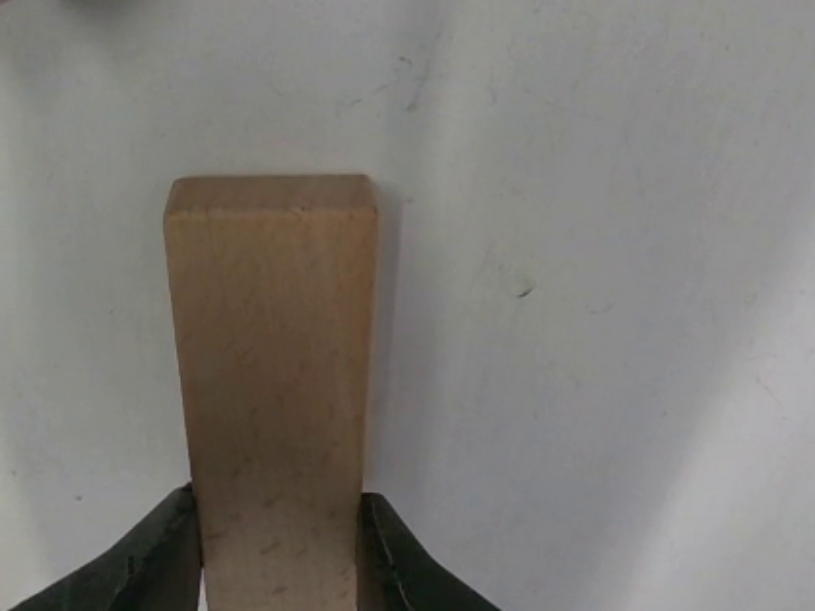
**Question:** To slide the elongated block near column 272, row 255 away from the centre of the photo, which side of it should you push on, left or right?
**Answer:** right

**Question:** Should a planner that only sees the right half of the picture be able to grasp the elongated block near column 272, row 255?
**Answer:** no

